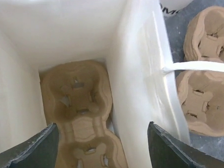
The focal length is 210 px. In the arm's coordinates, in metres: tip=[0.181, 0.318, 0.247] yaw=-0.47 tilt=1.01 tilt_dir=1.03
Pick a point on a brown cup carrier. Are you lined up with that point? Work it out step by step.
Brown cup carrier: pixel (79, 99)
Where the gripper would land if lowered straight down: (91, 129)
Offset right in the image: about -0.020 m
Offset up in the image: about 0.047 m
Image right, in the arm's axes = (cos(yaw), sin(yaw)) = (cos(-0.47), sin(-0.47)) = (0.892, -0.453)
Image up, in the arm's axes = (-sin(yaw), cos(yaw)) = (0.453, 0.892)
Move = offset right * image right + offset up * image up = -0.020 * (0.892, -0.453) + 0.047 * (0.453, 0.892) = (0.003, 0.051) m
Goal = tip + move = (0.181, 0.318) + (0.003, 0.051) = (0.184, 0.369) m
Distance to move = sqrt(0.003^2 + 0.051^2) = 0.051 m
Lined up (within 0.02 m)? 0.051 >= 0.02, so no
